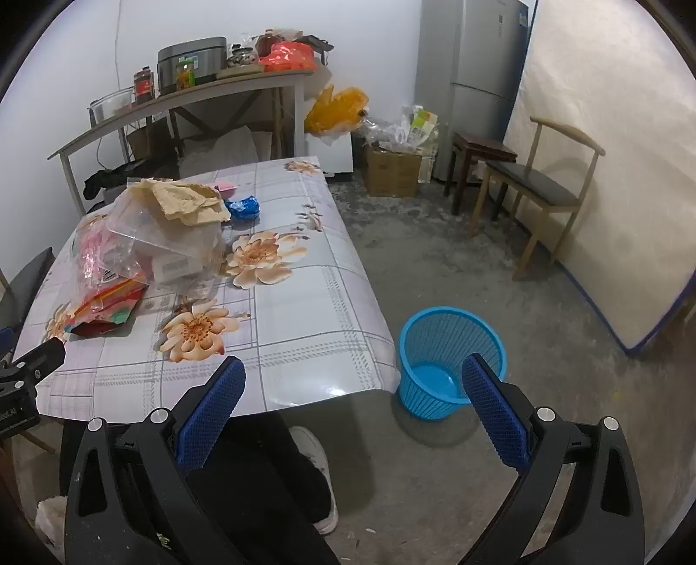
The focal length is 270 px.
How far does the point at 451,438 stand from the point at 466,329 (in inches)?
11.25

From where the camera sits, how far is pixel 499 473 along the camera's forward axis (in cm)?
48.9

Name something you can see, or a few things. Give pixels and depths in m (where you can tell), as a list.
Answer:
- fridge [473,78]: 1.139 m
- red flowered wrapper [109,308]
- clear plastic box [143,235]
- blue mesh bin [447,360]
- stool [481,145]: 1.060 m
- carton [391,170]: 1.343 m

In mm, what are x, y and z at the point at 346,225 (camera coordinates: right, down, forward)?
(-28, -289, 1216)

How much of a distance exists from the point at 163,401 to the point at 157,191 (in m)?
0.201

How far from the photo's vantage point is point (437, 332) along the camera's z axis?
63.3 centimetres

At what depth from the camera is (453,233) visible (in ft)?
4.008

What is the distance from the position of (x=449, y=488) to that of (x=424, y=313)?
0.442 metres

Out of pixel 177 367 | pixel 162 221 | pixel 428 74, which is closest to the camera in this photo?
pixel 177 367

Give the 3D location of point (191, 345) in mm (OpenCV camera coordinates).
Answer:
(-147, 52, 208)

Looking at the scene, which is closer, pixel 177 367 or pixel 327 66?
pixel 177 367

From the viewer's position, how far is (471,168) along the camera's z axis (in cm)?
118.1

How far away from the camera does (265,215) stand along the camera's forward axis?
0.372 m

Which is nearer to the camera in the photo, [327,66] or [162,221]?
[162,221]

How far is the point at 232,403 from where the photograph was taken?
0.304 feet

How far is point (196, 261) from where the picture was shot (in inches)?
9.95

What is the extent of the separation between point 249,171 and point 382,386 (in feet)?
1.737

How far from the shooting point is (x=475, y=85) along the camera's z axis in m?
1.173
